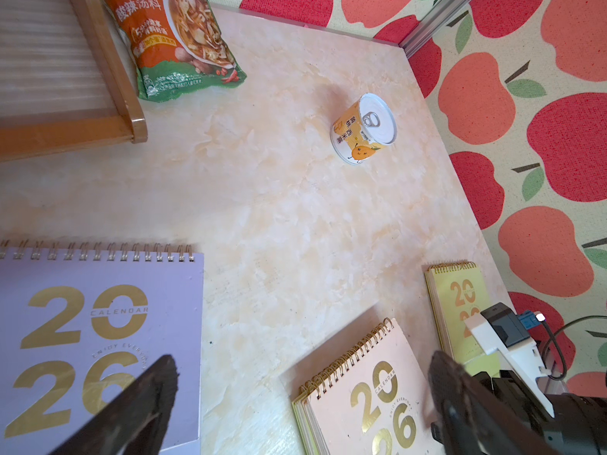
Q1. Which side of the frame should the arm head for if it wants to avoid the lilac calendar: right or left?
A1. right

Q2. After flipping this image so left swaps with right, is the lilac calendar on the right or left?
A2. right

